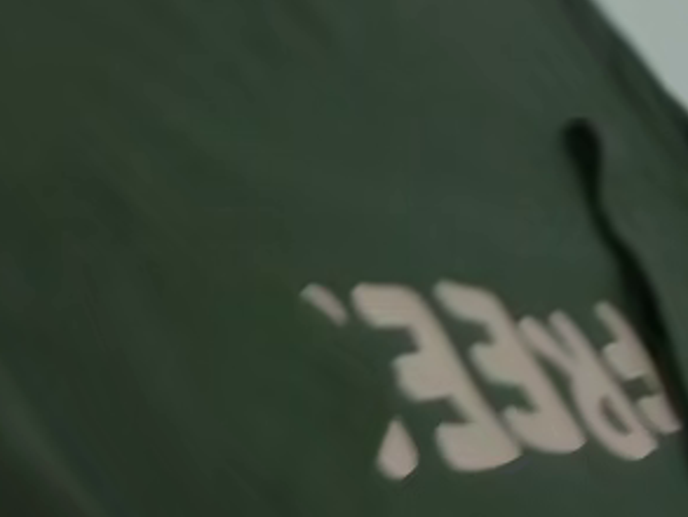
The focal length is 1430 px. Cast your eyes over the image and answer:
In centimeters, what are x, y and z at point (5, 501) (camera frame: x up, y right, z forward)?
(-3.9, -5.4, 22.3)

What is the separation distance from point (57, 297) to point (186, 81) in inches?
4.34

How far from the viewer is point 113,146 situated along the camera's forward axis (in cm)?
32.3

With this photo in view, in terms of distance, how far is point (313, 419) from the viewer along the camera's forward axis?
1.010 ft

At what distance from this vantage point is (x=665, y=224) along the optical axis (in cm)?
55.4

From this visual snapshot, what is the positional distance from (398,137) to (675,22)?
409mm

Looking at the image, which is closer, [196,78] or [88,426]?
[88,426]

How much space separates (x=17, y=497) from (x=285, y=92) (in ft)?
0.66

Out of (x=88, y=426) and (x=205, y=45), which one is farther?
(x=205, y=45)

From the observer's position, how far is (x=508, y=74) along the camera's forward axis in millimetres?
549

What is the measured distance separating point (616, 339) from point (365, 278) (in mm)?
126

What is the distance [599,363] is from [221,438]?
7.44 inches

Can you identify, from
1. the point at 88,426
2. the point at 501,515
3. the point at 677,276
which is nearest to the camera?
the point at 88,426

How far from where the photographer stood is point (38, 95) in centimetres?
31.4

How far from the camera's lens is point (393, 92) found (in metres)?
0.46

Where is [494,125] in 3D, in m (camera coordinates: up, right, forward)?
(0.045, 0.051, 0.504)

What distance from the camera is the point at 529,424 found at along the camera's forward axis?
0.38 meters

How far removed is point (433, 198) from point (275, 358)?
0.13 meters

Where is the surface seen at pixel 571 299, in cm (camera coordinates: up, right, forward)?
(-1.3, 7.0, 45.6)

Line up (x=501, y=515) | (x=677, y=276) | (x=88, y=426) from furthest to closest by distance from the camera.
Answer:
(x=677, y=276), (x=501, y=515), (x=88, y=426)

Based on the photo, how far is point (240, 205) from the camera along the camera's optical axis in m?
0.35

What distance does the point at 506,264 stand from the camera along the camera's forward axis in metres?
0.44

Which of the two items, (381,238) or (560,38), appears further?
(560,38)
